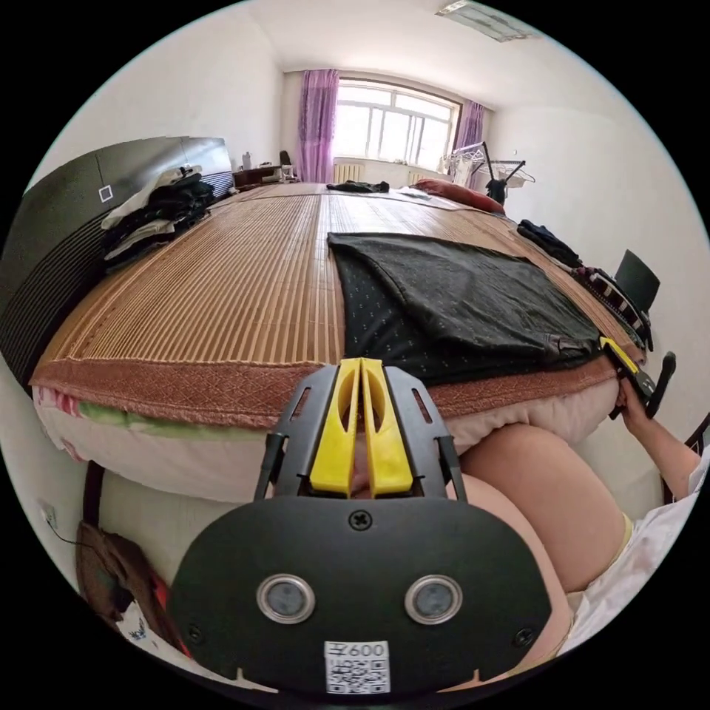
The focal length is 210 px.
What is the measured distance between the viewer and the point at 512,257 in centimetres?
68.7

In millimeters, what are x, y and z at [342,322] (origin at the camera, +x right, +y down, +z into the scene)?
(-28, -65, 339)

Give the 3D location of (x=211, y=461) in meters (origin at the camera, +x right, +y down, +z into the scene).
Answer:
(-0.192, 0.129, 0.211)

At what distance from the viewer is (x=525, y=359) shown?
29.4 cm

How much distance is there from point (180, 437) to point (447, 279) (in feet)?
1.909

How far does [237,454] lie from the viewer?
0.708 ft

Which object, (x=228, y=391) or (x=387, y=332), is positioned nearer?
(x=228, y=391)

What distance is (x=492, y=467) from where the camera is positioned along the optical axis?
246mm

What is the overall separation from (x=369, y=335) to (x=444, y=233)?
777mm

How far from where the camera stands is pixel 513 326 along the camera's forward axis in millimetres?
362

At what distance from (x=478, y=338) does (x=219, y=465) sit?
42.1 centimetres

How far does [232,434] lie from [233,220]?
3.313 ft

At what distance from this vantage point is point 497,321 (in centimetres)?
35.5

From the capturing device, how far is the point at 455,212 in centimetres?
117.0

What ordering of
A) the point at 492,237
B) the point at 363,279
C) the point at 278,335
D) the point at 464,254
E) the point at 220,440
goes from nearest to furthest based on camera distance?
the point at 220,440 < the point at 278,335 < the point at 363,279 < the point at 464,254 < the point at 492,237

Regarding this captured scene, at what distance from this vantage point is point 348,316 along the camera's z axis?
342 millimetres

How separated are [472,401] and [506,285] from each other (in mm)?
486

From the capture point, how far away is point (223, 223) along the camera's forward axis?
71.3 centimetres

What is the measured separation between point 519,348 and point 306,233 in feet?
2.261

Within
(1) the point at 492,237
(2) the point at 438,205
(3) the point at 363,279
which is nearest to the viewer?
(3) the point at 363,279

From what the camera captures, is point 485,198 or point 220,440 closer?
point 220,440

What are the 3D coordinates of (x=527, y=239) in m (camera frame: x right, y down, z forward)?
(1.047, -0.757, 0.901)

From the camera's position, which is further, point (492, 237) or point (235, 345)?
point (492, 237)
